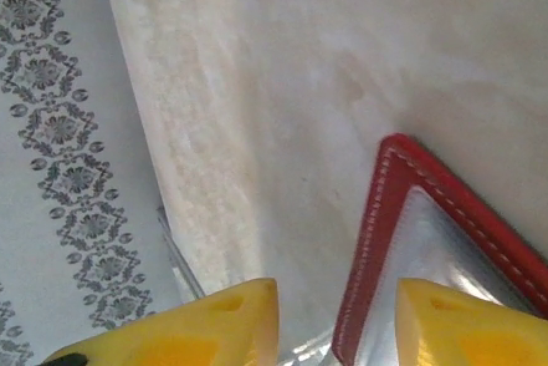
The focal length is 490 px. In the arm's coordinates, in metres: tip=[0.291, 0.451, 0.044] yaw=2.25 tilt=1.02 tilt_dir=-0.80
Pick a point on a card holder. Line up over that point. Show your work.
Card holder: pixel (452, 193)
Spot straight below the gripper: (441, 248)
Gap right in the image: about -0.001 m
Gap up in the image: about 0.014 m
Image right, in the arm's axes = (cos(yaw), sin(yaw)) = (cos(2.25), sin(2.25)) = (-0.628, 0.778)
Image up, in the arm's axes = (-sin(yaw), cos(yaw)) = (-0.778, -0.628)
Move = gap right * image right + gap up * image up = -0.001 * (-0.628, 0.778) + 0.014 * (-0.778, -0.628) = (-0.010, -0.010) m
New position = tip + move = (0.291, 0.451) + (-0.010, -0.010) = (0.281, 0.441) m
Length of the move = sqrt((-0.010)^2 + (-0.010)^2) = 0.014 m
Lined up already (within 0.02 m)? 0.014 < 0.02, so yes
